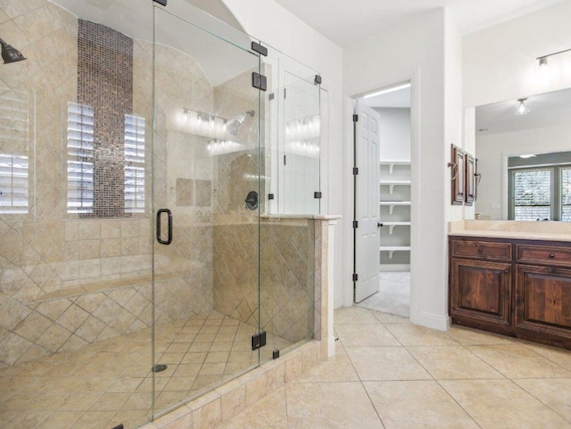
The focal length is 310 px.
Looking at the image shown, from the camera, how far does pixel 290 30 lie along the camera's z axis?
3060 millimetres

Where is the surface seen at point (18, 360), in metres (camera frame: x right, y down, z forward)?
(-1.86, 1.01, 2.14)

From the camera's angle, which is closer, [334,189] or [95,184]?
[95,184]

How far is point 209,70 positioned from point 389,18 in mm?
1934

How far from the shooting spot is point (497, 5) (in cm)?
283

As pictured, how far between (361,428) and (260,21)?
3.11 metres

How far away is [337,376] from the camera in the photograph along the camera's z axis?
208 centimetres

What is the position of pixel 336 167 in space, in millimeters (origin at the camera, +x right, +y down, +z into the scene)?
(596, -551, 3583)

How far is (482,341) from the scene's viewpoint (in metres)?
2.64

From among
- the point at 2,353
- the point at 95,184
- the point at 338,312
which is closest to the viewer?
the point at 2,353

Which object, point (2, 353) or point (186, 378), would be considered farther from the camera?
point (2, 353)

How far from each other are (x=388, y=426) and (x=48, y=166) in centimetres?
292

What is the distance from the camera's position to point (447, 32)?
295 cm

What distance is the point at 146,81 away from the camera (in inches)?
116

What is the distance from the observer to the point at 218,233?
2.63 m

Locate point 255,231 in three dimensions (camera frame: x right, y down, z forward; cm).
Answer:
(-24, 13, 241)

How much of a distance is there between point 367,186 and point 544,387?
2493mm

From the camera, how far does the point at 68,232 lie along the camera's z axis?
2.52 metres

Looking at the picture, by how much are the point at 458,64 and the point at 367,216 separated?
189 centimetres

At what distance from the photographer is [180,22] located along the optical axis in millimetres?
1953

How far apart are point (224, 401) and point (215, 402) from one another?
60mm

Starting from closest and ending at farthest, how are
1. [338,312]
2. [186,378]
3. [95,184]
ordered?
[186,378], [95,184], [338,312]

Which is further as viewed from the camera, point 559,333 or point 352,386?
point 559,333
